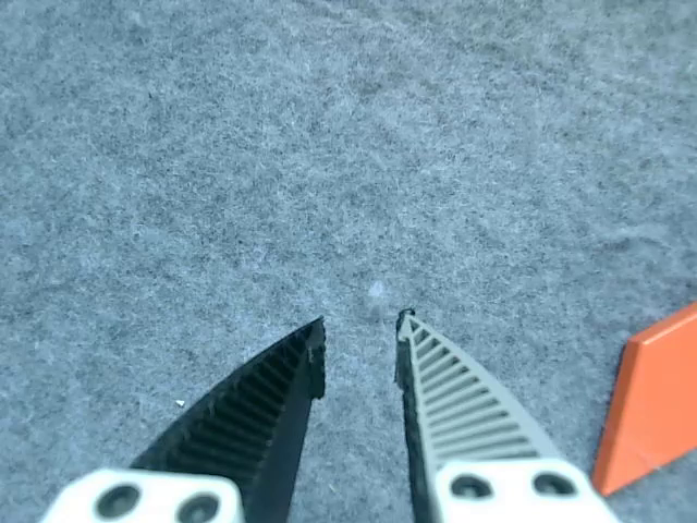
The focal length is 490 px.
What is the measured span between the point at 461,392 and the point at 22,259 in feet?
0.509

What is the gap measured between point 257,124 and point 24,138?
83 millimetres

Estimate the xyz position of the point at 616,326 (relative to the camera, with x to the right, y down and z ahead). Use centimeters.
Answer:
(8.6, 2.0, 15.7)

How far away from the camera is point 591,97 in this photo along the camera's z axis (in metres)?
0.163

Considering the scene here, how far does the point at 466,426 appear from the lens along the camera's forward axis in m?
0.089

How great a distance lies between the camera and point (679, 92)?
6.37 inches

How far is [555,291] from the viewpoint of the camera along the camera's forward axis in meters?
0.159

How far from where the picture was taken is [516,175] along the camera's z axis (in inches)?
6.40

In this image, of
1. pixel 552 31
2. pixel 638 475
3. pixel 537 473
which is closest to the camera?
pixel 537 473

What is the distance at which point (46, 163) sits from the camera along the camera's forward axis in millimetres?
172

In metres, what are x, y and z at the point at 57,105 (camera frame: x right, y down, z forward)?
(-0.102, -0.055, 0.174)

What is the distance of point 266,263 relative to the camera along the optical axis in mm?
165

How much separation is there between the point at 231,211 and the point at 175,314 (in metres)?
0.039

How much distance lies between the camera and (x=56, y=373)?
0.167 meters

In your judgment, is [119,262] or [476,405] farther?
[119,262]

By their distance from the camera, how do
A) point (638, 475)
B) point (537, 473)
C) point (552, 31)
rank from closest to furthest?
point (537, 473) → point (638, 475) → point (552, 31)

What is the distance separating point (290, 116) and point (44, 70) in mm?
90

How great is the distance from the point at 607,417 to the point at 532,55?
0.120m

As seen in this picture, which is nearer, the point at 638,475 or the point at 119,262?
the point at 638,475

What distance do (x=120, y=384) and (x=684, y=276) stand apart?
187 mm

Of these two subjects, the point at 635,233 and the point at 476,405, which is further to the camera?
the point at 635,233

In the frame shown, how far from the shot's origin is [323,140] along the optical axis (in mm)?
168

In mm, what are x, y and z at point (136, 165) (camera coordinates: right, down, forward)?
(-72, -34, 171)
